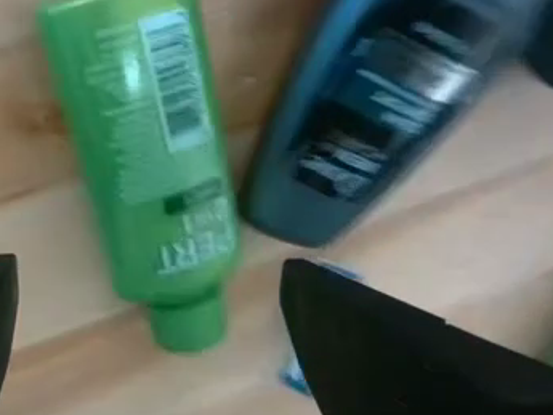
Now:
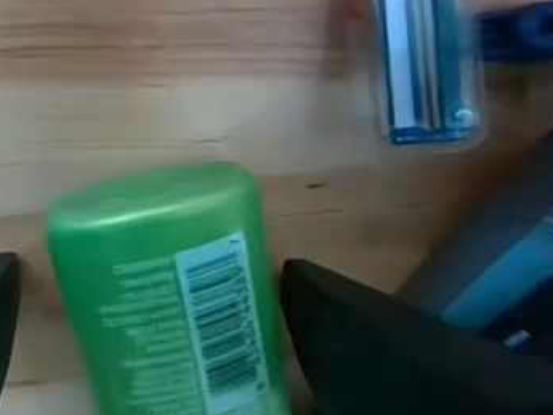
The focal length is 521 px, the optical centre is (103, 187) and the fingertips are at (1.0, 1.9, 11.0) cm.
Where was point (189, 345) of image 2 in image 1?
[152, 94]
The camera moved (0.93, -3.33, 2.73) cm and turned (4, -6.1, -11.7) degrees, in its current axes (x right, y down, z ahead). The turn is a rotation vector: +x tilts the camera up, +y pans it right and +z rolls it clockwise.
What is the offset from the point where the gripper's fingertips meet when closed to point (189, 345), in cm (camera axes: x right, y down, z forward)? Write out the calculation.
Same point in image 1: (152, 94)
Lens distortion: small
Corrected for the turn = (152, 94) rotated by (-4, 6.1, 11.7) degrees = (222, 147)
Disparity in y = 147 - 345 = -198 px
Pixels from centre = 147 - 187 = -40 px
Depth = (focal length * move down - pixels from centre * move ahead) / disparity = (521 * (-3.33) - (-40) * 2.73) / (-198) = (-1734.93 - (-109.2)) / (-198) = -1625.73 / (-198) = 8.2 cm
Right of the camera = (x - centre x) * depth / focal length = (189 - 103) * 8.2 / 521 = 1.4 cm
Down from the camera = (y - centre y) * depth / focal length = (345 - 187) * 8.2 / 521 = 2.5 cm
From the fingertips = (right, down, depth) - fingertips = (1.4, 2.5, 8.2) - (1.0, 1.9, 11.0) = (0.4, 0.6, -2.8) cm
Would closing now pinch that exact spot? maybe
